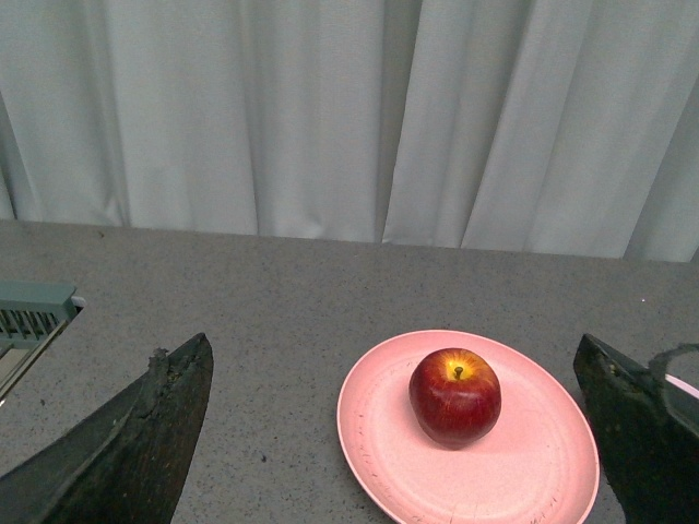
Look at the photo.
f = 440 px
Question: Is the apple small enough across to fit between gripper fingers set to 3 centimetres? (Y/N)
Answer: N

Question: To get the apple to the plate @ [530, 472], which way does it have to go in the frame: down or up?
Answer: down

